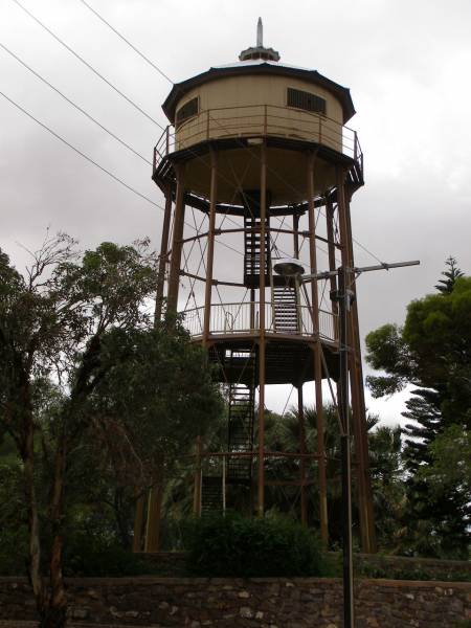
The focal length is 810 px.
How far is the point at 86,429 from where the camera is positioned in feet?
46.7

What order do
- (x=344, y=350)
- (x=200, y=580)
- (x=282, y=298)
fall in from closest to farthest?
(x=344, y=350) < (x=200, y=580) < (x=282, y=298)

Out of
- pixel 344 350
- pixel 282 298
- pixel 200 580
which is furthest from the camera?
pixel 282 298

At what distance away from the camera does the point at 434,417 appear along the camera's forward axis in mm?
31281

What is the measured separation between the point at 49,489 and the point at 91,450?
1275 mm

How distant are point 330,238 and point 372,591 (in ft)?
36.7

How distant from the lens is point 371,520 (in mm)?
22719

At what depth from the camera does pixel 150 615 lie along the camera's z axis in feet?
53.9

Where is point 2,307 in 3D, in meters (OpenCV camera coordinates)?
(-3.93, -0.11, 13.64)

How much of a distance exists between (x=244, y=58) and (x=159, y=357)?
48.4ft

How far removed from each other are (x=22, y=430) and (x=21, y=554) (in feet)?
10.8

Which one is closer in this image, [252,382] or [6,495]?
[6,495]

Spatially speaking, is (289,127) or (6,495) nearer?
(6,495)

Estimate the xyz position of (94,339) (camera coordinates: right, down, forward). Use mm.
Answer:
(-2553, 465, 14641)

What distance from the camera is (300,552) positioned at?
17266 mm

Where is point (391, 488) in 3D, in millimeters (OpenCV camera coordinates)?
(5833, 6496, 30094)

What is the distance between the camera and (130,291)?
1471 centimetres

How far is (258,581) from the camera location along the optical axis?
16656mm

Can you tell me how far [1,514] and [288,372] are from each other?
11013 mm

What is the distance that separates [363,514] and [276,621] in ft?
20.9

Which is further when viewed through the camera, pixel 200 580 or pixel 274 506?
pixel 274 506

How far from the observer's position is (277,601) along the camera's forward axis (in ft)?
54.2

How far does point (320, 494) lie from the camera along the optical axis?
20.1 m
